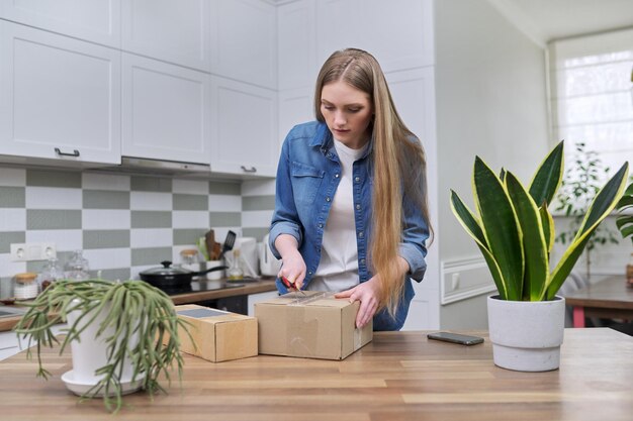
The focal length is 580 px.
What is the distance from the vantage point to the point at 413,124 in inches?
123

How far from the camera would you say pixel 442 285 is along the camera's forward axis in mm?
3035

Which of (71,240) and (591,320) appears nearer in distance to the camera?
(71,240)

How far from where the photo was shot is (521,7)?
14.1 feet

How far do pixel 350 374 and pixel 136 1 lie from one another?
94.2 inches

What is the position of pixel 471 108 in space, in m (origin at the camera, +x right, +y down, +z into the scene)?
(0.94, -0.62, 3.51)

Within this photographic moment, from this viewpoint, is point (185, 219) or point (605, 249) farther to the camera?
point (605, 249)

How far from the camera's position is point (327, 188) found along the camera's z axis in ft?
5.49

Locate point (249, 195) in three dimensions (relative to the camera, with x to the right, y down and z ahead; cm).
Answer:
(-45, -10, 382)

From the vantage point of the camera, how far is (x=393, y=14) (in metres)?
3.19

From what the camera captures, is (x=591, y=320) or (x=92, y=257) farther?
(x=591, y=320)

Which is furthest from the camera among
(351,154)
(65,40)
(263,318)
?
(65,40)

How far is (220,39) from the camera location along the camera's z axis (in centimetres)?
330

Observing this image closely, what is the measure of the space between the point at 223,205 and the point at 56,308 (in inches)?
110

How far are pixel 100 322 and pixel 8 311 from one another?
63.8 inches

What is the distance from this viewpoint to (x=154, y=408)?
0.90 metres

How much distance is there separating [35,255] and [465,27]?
8.76 feet

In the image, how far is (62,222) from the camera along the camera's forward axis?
9.24 ft

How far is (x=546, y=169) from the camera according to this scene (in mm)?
1141

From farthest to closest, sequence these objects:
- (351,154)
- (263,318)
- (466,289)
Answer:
(466,289) → (351,154) → (263,318)

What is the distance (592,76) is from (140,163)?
3.95 m

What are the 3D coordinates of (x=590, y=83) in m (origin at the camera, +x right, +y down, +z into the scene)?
(2.33, -1.09, 4.93)

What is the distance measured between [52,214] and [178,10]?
4.06ft
